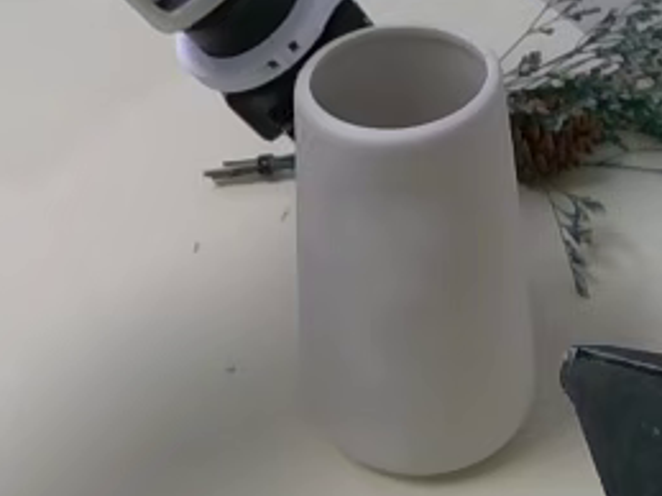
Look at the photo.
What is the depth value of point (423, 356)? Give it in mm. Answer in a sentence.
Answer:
The camera's distance to point (423, 356) comes out to 309 millimeters.
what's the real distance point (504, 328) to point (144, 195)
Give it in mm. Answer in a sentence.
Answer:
Point (504, 328) and point (144, 195) sit about 214 millimeters from each other.
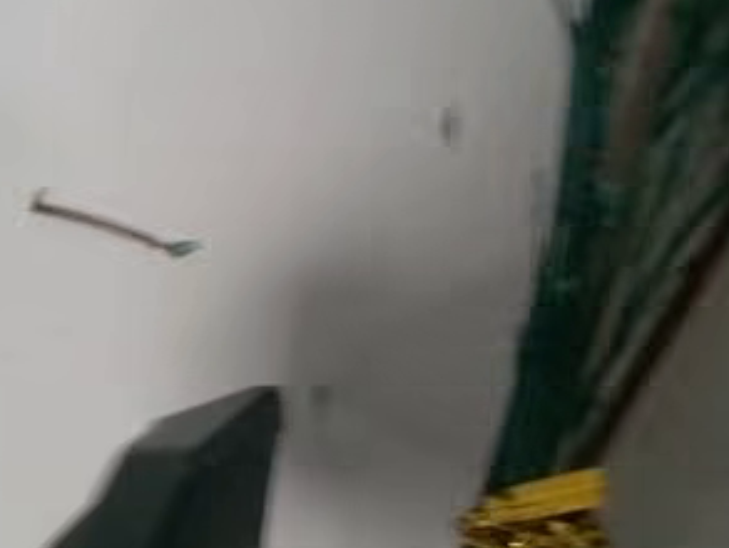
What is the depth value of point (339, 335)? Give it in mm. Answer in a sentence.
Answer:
The camera's distance to point (339, 335) comes out to 109 millimeters.
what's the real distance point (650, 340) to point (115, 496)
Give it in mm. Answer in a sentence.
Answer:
Point (650, 340) and point (115, 496) sit about 56 millimeters from each other.
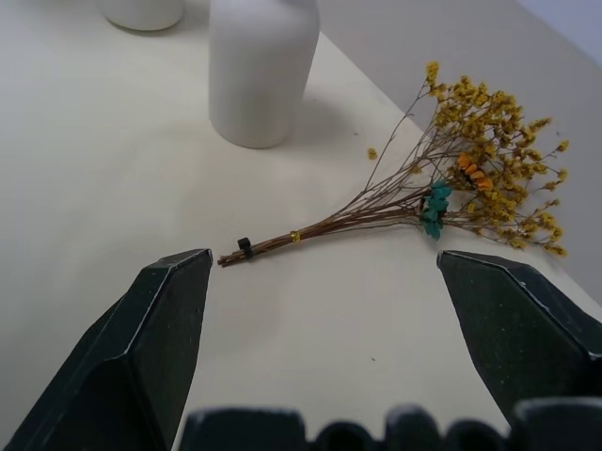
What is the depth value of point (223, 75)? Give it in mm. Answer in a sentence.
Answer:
The camera's distance to point (223, 75) comes out to 254 millimeters.
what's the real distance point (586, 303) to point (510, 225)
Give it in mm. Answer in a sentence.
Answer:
Point (586, 303) and point (510, 225) sit about 89 millimeters from each other.
